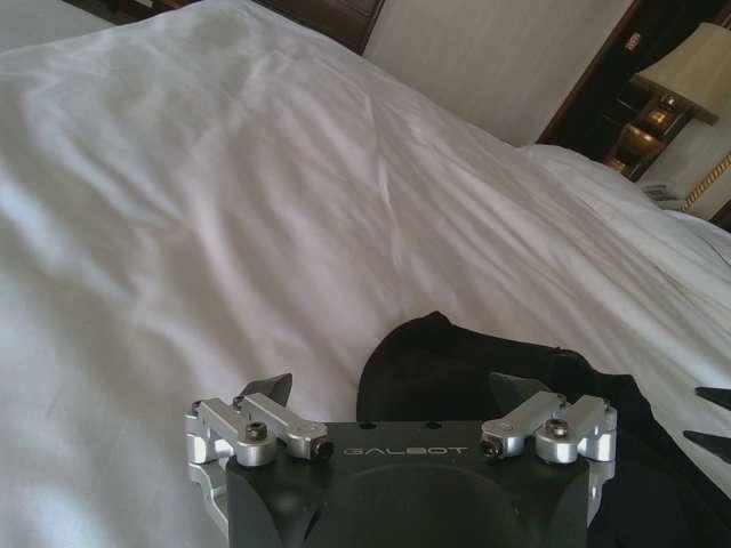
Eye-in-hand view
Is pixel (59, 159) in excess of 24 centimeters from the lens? Yes.
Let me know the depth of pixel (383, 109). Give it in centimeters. About 90.2 centimeters from the camera.
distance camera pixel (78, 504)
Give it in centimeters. 16.0 centimeters or so.
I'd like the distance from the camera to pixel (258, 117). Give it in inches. Estimated at 22.9 inches.
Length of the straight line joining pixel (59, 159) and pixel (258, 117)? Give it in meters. It's about 0.301 meters.
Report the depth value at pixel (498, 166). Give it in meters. It's 0.987 meters away.
